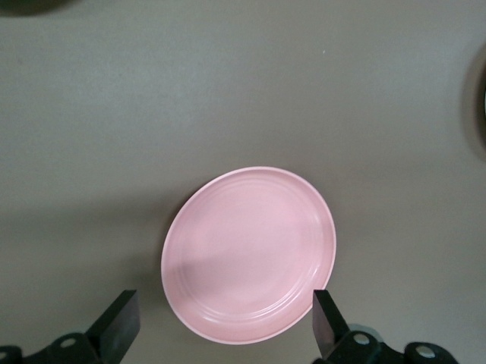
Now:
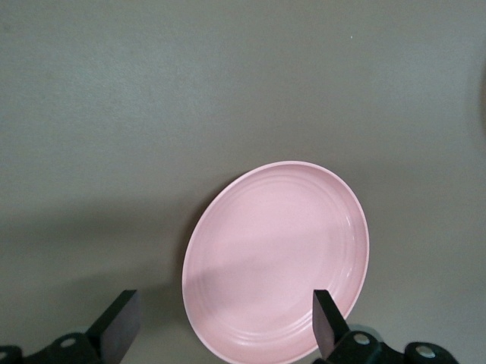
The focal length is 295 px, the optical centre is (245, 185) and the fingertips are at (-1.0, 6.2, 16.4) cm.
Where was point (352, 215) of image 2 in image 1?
[320, 215]
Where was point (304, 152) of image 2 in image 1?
[277, 158]
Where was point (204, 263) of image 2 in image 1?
[183, 254]
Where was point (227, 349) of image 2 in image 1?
[204, 327]
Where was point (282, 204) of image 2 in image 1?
[255, 204]
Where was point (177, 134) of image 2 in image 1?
[160, 143]
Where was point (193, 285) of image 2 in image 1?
[173, 273]
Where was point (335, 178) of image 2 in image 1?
[302, 182]
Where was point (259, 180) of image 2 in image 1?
[233, 182]
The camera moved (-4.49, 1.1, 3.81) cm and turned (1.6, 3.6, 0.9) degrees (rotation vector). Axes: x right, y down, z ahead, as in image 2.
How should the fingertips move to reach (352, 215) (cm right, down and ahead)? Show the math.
In image 1: (320, 215)
Lens distortion: small
Corrected for the turn = (320, 215) rotated by (-1.6, -3.6, -0.9) degrees = (301, 222)
Disparity in x = 301 - 352 = -51 px
Pixels from centre = 301 - 245 = 56 px
Depth = (focal length * move right - pixels from centre * move ahead) / disparity = (295 * (-4.49) - 56 * 3.81) / (-51) = (-1324.55 - 213.36) / (-51) = -1537.91 / (-51) = 30.2 cm
Right of the camera = (x - centre x) * depth / focal length = (352 - 245) * 30.2 / 295 = 11.0 cm
Down from the camera = (y - centre y) * depth / focal length = (215 - 185) * 30.2 / 295 = 3.1 cm
From the fingertips = (right, down, depth) - fingertips = (11.0, 3.1, 30.2) - (-1.0, 6.2, 16.4) = (12.0, -3.1, 13.8) cm
Would closing now pinch that exact spot? no
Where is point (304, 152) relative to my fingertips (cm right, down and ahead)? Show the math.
In image 1: (277, 158)
Lens distortion: small
Corrected for the turn = (277, 158) rotated by (-1.6, -3.6, -0.9) degrees = (258, 166)
Disparity in x = 258 - 304 = -46 px
Pixels from centre = 258 - 245 = 13 px
Depth = (focal length * move right - pixels from centre * move ahead) / disparity = (295 * (-4.49) - 13 * 3.81) / (-46) = (-1324.55 - 49.53) / (-46) = -1374.08 / (-46) = 29.9 cm
Right of the camera = (x - centre x) * depth / focal length = (304 - 245) * 29.9 / 295 = 6.0 cm
Down from the camera = (y - centre y) * depth / focal length = (152 - 185) * 29.9 / 295 = -3.3 cm
From the fingertips = (right, down, depth) - fingertips = (6.0, -3.3, 29.9) - (-1.0, 6.2, 16.4) = (7.0, -9.5, 13.5) cm
Would closing now pinch that exact spot? no
